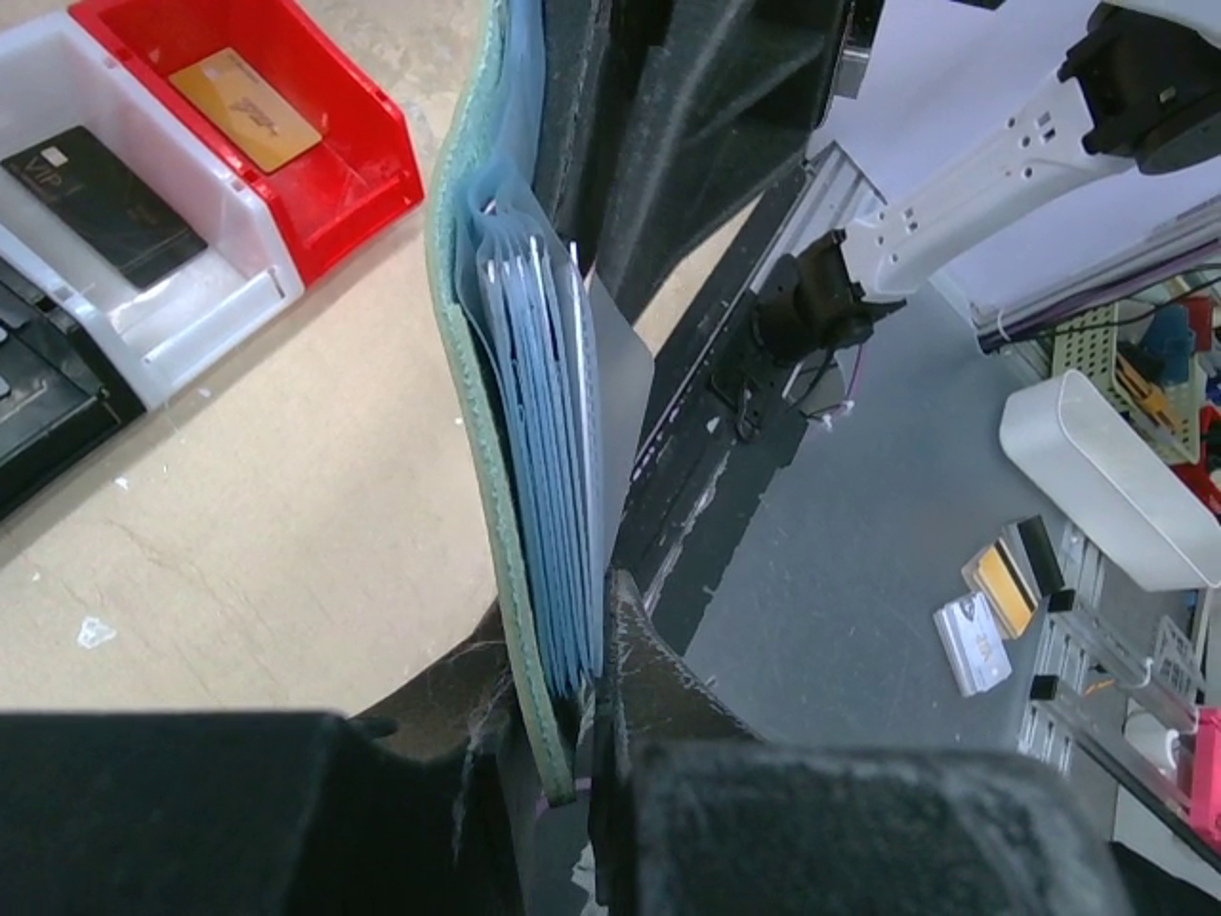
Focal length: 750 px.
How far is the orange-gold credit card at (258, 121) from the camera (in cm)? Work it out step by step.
Actual size ≈ 8.8 cm
Edges: (199, 62), (295, 157)
Size in pixels = √((295 - 199)² + (157 - 62)²) = 135 px
Distance from the camera = focal length × actual size / size in pixels = 750 × 8.8 / 135 = 48.9 cm
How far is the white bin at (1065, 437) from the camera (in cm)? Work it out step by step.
Actual size ≈ 11.6 cm
Edges: (1079, 525), (1153, 453)
Size in pixels = √((1153 - 1079)² + (525 - 453)²) = 103 px
Distance from the camera = focal length × actual size / size in pixels = 750 × 11.6 / 103 = 84.5 cm
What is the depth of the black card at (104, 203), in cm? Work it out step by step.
Actual size ≈ 5.2 cm
Edges: (76, 234), (132, 174)
Size in pixels = √((132 - 76)² + (234 - 174)²) = 82 px
Distance from the camera = focal length × actual size / size in pixels = 750 × 5.2 / 82 = 47.6 cm
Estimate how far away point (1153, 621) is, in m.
0.949
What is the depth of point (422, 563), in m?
0.504
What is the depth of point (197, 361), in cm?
43.2
